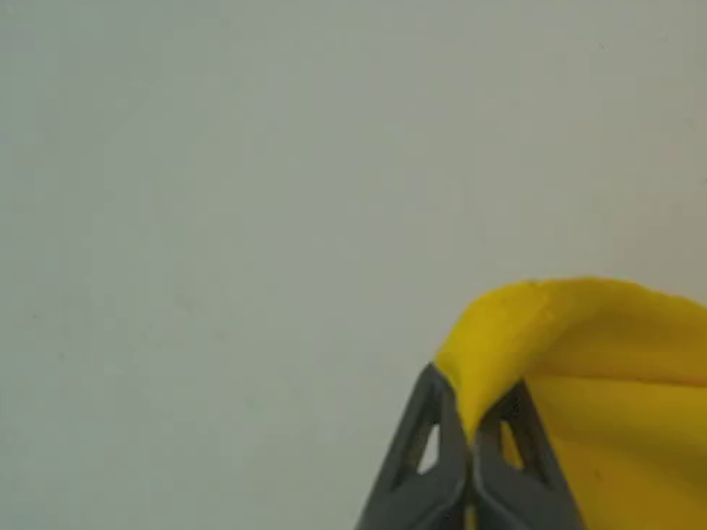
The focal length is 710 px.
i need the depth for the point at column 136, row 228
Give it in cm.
36.7
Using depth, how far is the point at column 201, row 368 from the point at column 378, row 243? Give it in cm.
12.0
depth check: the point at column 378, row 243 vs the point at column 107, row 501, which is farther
point at column 107, row 501
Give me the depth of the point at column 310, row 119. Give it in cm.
32.4
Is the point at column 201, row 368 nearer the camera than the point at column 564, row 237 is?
no
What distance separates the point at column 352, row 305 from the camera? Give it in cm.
34.9
